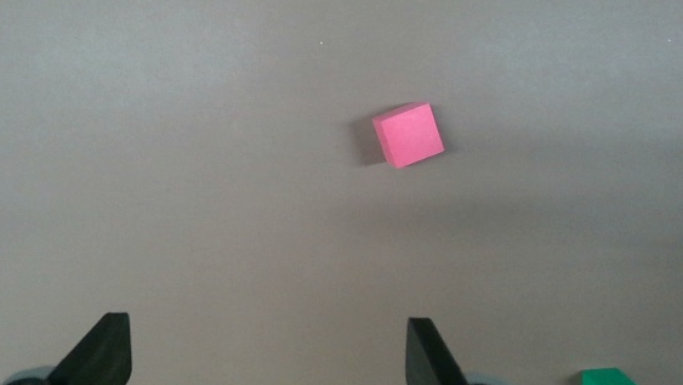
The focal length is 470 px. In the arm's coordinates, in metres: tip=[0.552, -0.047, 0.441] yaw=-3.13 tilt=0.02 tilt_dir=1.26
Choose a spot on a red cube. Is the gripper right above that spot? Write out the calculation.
Red cube: pixel (407, 135)
Spot straight below the gripper: (293, 175)
Gap right in the picture: about 0.133 m
Gap up in the picture: about 0.052 m
Picture right, in the arm's axes = (cos(yaw), sin(yaw)) = (cos(-3.13), sin(-3.13)) = (-1.000, -0.012)
Picture up, in the arm's axes = (-sin(yaw), cos(yaw)) = (0.012, -1.000)
Move = gap right * picture right + gap up * picture up = 0.133 * (-1.000, -0.012) + 0.052 * (0.012, -1.000) = (-0.132, -0.054) m
Target = tip + move = (0.552, -0.047) + (-0.132, -0.054) = (0.420, -0.101) m
Length of the move = sqrt((-0.132)^2 + (-0.054)^2) = 0.143 m
Lined up (within 0.02 m)? 0.143 >= 0.02, so no
